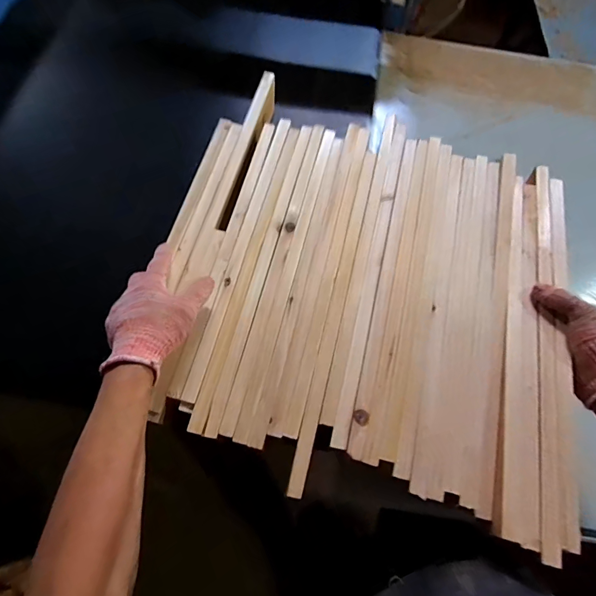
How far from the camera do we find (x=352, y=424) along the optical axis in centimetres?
44.5

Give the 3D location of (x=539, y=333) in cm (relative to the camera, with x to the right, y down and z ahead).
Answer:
(30.2, 4.5, 47.7)

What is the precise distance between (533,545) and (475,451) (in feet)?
0.312

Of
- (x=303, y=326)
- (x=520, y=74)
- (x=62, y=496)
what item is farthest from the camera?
(x=520, y=74)

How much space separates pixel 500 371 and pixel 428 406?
3.93 inches

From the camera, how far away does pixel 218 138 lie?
607 mm

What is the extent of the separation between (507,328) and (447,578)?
11.27 inches

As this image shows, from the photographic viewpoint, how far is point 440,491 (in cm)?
41.7

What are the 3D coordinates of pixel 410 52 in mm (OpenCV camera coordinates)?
(238, -519, 807)

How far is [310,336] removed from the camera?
0.488 metres

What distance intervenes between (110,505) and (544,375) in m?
0.477

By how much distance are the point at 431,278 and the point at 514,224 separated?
0.500 feet

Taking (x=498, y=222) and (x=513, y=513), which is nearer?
(x=513, y=513)

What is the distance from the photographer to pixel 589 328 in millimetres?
449

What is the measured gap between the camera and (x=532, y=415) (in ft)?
1.432

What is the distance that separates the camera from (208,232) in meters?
0.541

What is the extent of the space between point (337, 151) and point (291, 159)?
0.073 m

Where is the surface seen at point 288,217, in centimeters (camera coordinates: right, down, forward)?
(-1.5, -11.8, 56.0)

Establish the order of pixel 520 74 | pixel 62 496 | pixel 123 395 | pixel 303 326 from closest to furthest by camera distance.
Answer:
pixel 62 496, pixel 123 395, pixel 303 326, pixel 520 74

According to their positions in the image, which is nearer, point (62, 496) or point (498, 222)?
point (62, 496)

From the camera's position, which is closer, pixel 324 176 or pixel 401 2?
pixel 324 176

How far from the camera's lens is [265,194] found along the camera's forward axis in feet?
1.890

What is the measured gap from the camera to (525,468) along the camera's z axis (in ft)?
1.358
